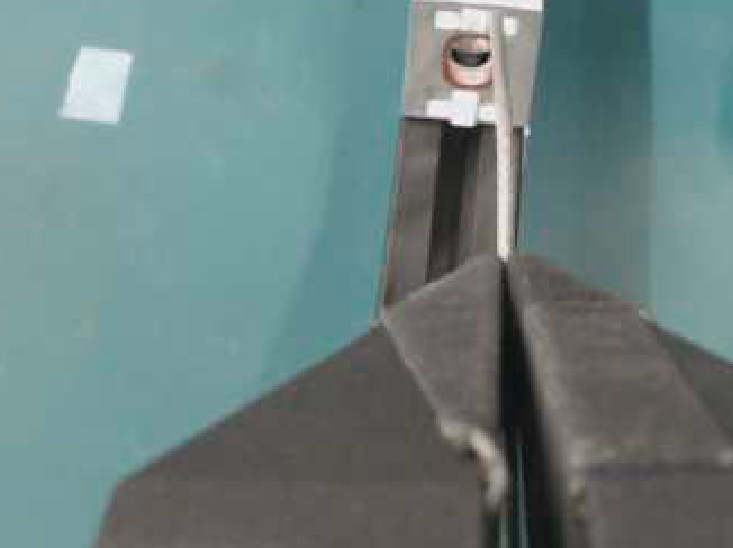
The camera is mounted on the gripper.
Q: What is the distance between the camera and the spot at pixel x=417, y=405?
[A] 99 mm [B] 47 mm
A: A
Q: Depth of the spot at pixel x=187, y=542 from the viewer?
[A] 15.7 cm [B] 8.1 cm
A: B
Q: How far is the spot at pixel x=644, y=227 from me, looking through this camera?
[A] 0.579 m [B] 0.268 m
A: B
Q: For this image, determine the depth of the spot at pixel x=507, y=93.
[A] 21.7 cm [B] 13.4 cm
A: A
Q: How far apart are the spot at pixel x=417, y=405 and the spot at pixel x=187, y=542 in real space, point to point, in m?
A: 0.024 m
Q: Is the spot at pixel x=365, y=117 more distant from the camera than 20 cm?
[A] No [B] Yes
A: B
